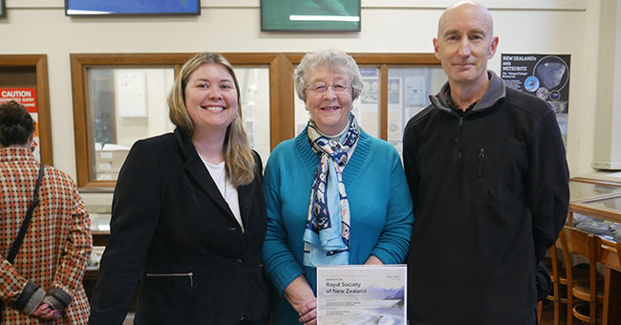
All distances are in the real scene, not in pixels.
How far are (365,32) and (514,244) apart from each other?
9.33ft

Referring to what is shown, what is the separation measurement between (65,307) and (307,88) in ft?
5.70

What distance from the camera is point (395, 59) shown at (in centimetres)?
376

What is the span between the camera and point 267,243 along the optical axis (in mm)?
1558

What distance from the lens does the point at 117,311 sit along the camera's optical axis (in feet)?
3.91

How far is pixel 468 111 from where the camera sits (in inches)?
56.2

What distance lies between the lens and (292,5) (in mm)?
3629

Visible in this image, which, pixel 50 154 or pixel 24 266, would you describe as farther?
pixel 50 154

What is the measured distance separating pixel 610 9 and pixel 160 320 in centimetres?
458

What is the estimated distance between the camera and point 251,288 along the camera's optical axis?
55.3 inches

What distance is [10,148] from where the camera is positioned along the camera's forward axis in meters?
2.00

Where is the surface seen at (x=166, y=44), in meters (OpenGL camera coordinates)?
(-1.38, 1.13, -3.68)

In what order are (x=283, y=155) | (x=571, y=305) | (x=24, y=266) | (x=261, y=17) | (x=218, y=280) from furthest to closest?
(x=261, y=17)
(x=571, y=305)
(x=24, y=266)
(x=283, y=155)
(x=218, y=280)

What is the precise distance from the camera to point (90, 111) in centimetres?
379

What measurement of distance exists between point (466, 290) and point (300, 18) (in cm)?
299

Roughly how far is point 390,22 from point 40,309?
3.51 metres

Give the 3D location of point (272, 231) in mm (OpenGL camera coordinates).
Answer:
(-156, -287, -1586)

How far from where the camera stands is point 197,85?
1.40 meters

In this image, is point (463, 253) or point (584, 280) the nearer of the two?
point (463, 253)

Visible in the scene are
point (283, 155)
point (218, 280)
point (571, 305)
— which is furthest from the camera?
point (571, 305)

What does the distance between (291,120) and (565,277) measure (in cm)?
282

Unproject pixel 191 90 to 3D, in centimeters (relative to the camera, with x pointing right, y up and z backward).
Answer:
(-43, 26, -140)
